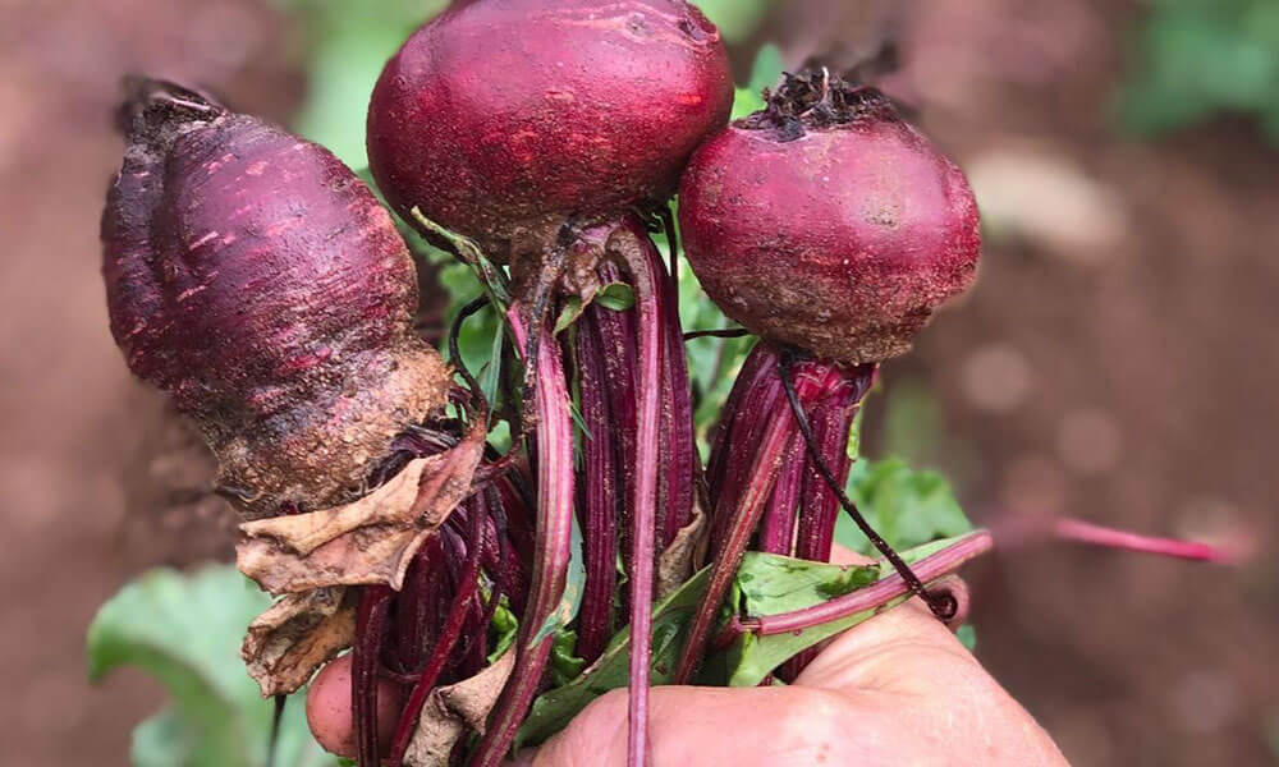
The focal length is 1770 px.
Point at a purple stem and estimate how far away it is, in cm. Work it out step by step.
Pixel: (596, 494)
Edges: (594, 304), (599, 655)
Apparent span = √((599 - 594)² + (655 - 304)²) = 351 px
True span ≈ 6.9 cm
Distance from the camera = focal length × true span / apparent span = 1770 × 6.9 / 351 = 34.8 cm
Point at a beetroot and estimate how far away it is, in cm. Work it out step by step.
Pixel: (819, 289)
Edges: (783, 673), (849, 85)
Apparent span = √((849 - 783)² + (673 - 85)²) = 592 px
True span ≈ 11.1 cm
Distance from the camera = focal length × true span / apparent span = 1770 × 11.1 / 592 = 33.2 cm
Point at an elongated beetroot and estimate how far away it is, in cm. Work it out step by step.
Pixel: (264, 299)
Edges: (145, 85), (363, 483)
Apparent span = √((363 - 145)² + (483 - 85)²) = 454 px
True span ≈ 8.5 cm
Distance from the camera = focal length × true span / apparent span = 1770 × 8.5 / 454 = 33.1 cm
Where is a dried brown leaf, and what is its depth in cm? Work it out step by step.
Pixel: (361, 527)
Edges: (248, 575), (478, 463)
Apparent span = √((478 - 248)² + (575 - 463)²) = 256 px
True span ≈ 4.6 cm
Distance from the camera = focal length × true span / apparent span = 1770 × 4.6 / 256 = 31.8 cm
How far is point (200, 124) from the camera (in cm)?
33.6
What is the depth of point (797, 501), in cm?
35.3
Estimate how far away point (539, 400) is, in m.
0.335
